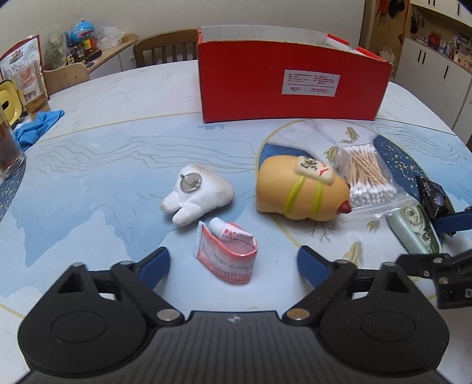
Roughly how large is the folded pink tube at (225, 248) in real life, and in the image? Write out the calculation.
Actual span ~ 4.0 cm
Edge pixels: (218, 277), (232, 222)
Span in pixels = sqrt((232 - 218)**2 + (277 - 222)**2) = 57 px
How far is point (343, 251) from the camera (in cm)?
16.0
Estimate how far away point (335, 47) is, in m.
0.34
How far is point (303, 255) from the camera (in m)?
0.13
